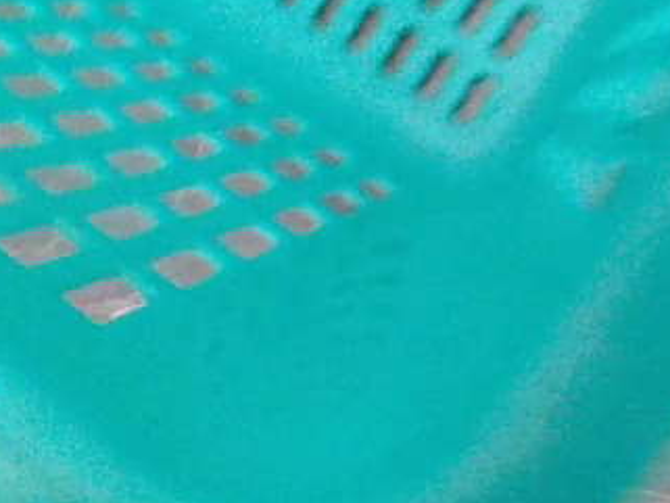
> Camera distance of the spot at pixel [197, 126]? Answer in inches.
Around 5.7 inches.
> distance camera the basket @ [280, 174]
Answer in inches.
Around 5.6 inches.
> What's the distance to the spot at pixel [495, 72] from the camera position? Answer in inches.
Around 6.3 inches.
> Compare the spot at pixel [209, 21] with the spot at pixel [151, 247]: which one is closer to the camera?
The spot at pixel [151, 247].
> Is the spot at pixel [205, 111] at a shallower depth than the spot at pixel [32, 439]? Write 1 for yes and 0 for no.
0
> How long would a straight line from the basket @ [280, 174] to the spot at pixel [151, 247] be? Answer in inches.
Around 1.6 inches.
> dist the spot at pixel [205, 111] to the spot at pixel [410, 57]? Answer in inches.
Around 1.7 inches.
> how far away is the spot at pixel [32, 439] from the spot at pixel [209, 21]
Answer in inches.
Around 4.9 inches.
